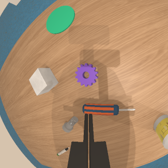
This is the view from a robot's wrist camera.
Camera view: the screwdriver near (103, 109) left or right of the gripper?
Right, no doubt.

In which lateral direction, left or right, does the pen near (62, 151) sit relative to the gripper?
Left, that's it.

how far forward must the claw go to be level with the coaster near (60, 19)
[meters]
Something like 0.114 m.

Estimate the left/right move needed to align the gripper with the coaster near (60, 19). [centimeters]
7.2 cm to the left, more or less.

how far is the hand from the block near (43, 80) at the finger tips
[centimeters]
The block near (43, 80) is 11.2 cm away.

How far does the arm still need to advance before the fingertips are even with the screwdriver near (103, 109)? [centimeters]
Looks like 3.5 cm.

